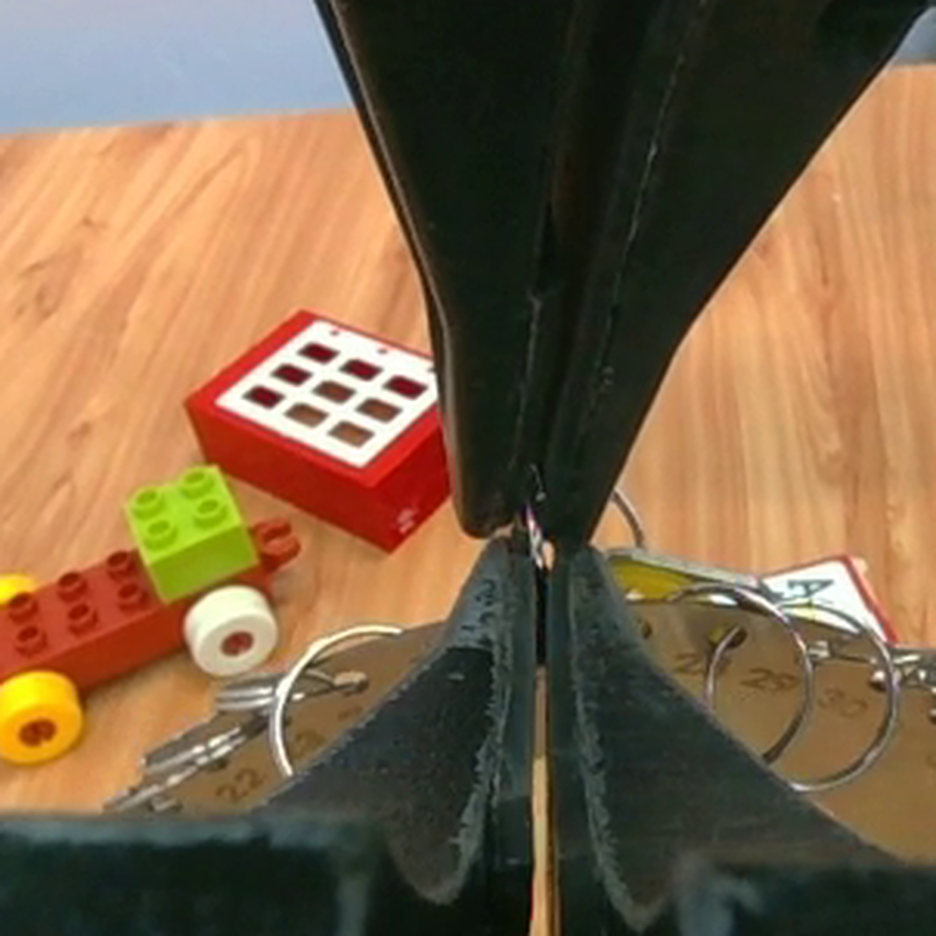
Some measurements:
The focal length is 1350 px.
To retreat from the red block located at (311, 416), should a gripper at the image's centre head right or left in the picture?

right

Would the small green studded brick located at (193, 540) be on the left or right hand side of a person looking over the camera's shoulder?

left

